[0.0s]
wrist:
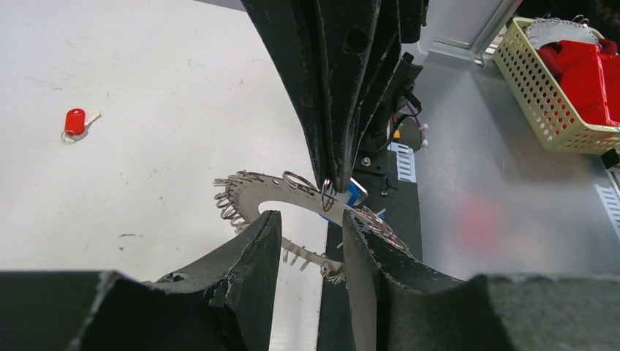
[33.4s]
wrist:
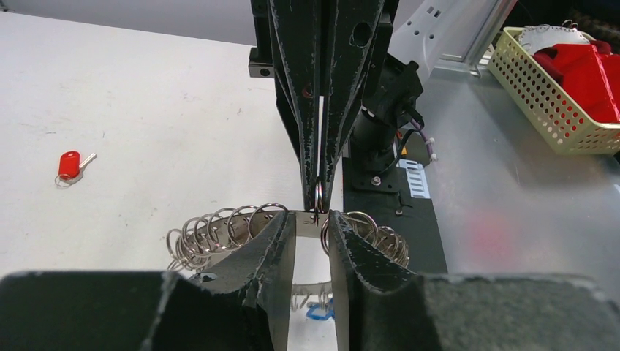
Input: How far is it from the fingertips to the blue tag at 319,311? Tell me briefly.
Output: Estimated at 0.221 meters.
